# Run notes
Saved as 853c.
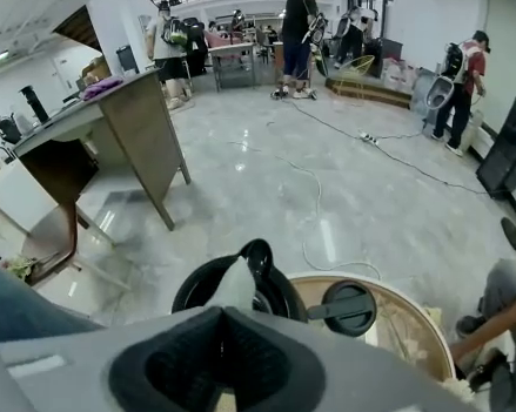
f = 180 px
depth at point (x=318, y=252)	35 inches.
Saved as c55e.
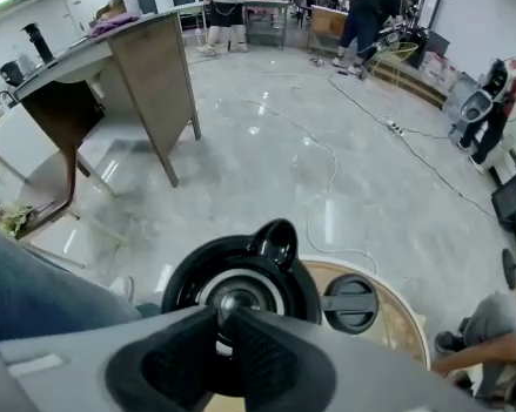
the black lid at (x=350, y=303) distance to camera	9 inches.
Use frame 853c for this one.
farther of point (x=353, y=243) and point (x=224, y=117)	Point (x=224, y=117).
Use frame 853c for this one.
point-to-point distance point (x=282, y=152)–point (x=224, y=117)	41 inches.
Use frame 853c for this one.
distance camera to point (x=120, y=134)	19 inches.
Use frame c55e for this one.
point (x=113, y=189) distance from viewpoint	35 inches.
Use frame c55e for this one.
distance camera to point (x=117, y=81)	29 inches.
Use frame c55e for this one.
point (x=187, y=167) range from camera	40 inches.
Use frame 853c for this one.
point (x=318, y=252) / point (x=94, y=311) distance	49 inches.
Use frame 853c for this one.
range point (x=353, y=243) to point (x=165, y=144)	45 inches.
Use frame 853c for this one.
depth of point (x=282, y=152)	59 inches.
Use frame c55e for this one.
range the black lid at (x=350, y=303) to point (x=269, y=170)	35 inches.
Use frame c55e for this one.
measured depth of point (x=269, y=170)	41 inches.
